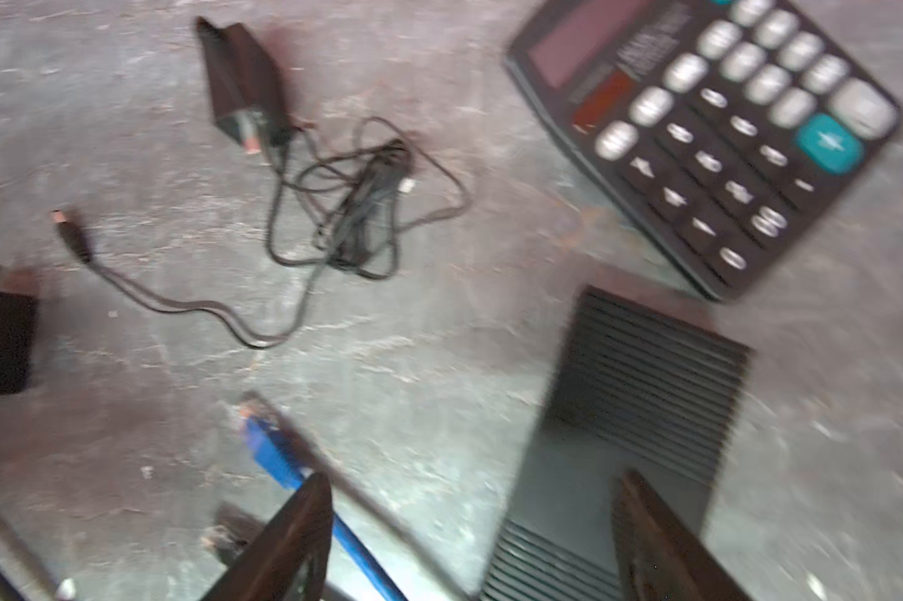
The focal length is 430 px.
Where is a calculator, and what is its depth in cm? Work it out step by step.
Location: (721, 118)
Edges: (599, 186), (794, 5)
Apparent size = √((794 − 599)² + (186 − 5)²) = 266 px
Actual size ≈ 11.9 cm
Distance from the camera = focal length × actual size / apparent size = 430 × 11.9 / 266 = 19.2 cm
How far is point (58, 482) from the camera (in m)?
0.21
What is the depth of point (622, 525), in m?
0.09
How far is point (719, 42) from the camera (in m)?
0.19
